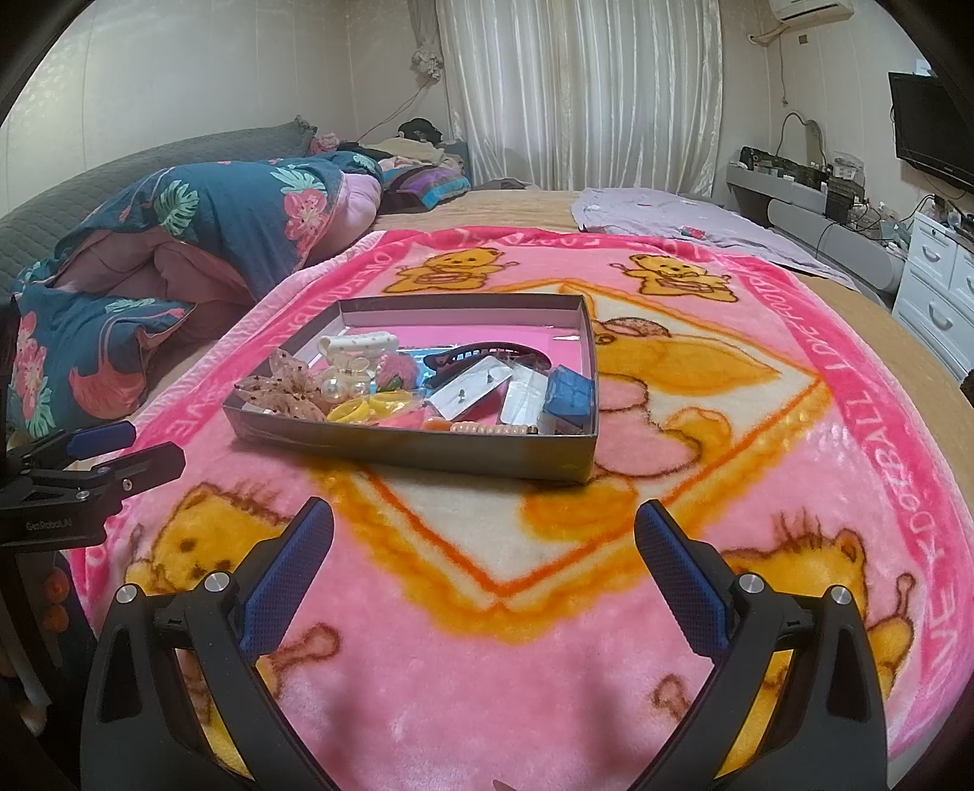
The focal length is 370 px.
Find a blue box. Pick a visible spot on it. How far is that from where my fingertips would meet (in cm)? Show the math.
Where the fingertips would meet: at (486, 502), depth ≈ 12.9 cm
Blue box: at (570, 395), depth ≈ 24.9 cm
Ahead = object depth - fingertip depth = 24.9 - 12.9 = 12.0 cm
Right of the fingertips ≈ 5.7 cm
Down from the fingertips ≈ -3.9 cm
Total distance = sqrt(ahead^2 + right^2 + down^2) = sqrt(12.0^2 + 5.7^2 + (-3.9)^2) = 13.8 cm
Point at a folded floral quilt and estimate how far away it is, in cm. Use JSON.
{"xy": [200, 232], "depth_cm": 41.8}
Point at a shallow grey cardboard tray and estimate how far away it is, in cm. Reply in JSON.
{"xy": [427, 447], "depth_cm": 23.1}
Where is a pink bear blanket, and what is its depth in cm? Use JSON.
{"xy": [487, 669], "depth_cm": 13.8}
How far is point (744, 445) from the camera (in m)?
0.236
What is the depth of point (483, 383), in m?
0.289
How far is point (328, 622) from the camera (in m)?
0.156
